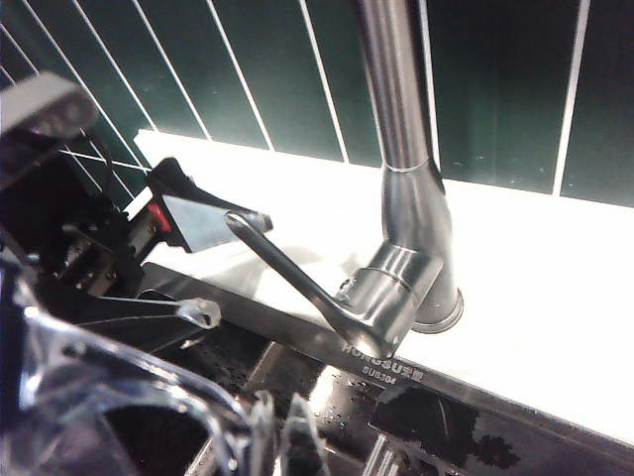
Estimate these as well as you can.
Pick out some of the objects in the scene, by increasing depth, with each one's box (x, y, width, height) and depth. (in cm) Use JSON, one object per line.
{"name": "silver metal faucet", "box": [226, 0, 238, 358], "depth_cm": 24.4}
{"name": "black kitchen sink", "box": [95, 264, 539, 212], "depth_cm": 27.0}

